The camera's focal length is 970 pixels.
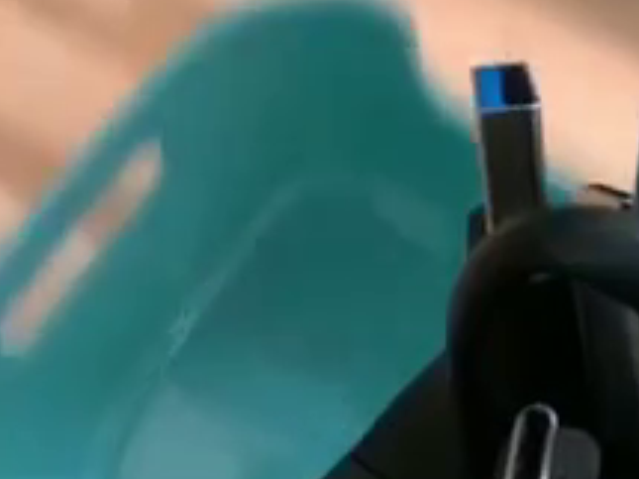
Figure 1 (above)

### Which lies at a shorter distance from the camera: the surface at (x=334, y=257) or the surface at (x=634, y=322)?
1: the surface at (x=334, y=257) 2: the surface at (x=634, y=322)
2

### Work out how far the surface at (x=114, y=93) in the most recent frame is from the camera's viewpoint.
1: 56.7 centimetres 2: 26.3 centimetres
2

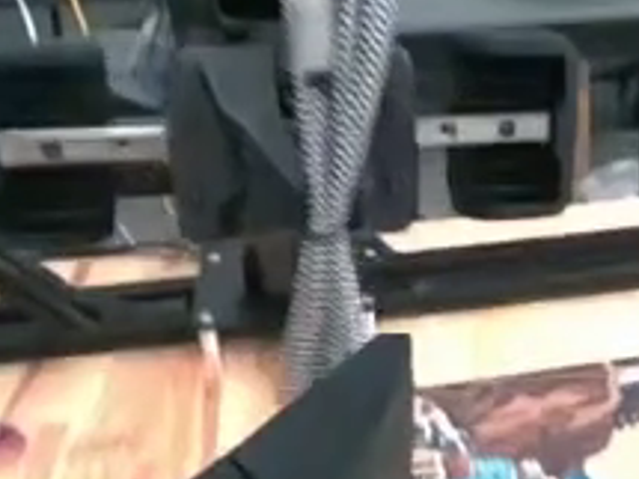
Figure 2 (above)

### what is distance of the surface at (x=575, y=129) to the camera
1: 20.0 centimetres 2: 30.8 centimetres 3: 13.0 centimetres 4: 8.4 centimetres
2

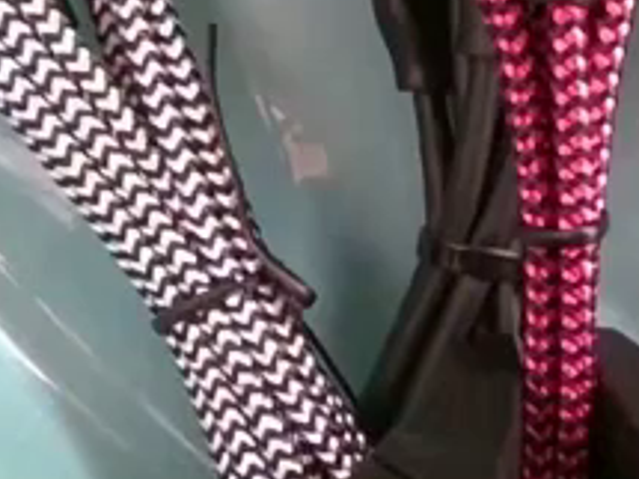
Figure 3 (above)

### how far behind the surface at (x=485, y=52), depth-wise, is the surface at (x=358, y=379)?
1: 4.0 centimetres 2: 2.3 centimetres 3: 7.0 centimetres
1

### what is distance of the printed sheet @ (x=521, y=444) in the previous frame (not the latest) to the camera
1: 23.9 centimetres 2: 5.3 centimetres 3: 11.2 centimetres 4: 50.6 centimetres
4

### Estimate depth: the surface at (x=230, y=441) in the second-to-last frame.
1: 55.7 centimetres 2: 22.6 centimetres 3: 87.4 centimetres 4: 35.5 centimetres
1

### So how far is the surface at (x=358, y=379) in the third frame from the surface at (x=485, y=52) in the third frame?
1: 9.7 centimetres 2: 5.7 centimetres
2

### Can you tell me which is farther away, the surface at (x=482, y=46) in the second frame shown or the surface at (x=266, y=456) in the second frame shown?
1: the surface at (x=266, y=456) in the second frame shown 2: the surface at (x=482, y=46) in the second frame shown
2

